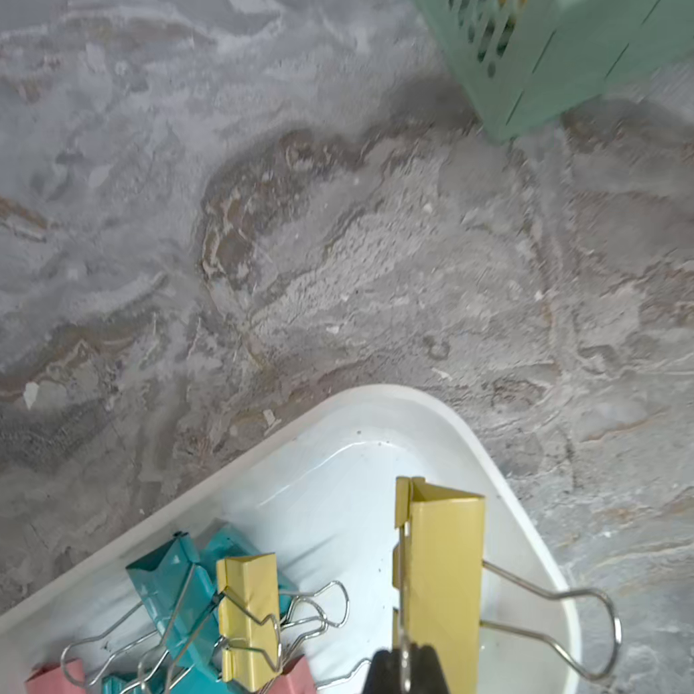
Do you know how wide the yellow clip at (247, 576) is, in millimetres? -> 25
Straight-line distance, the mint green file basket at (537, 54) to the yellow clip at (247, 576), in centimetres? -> 28.0
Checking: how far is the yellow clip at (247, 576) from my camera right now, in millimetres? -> 202
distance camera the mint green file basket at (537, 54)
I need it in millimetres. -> 232
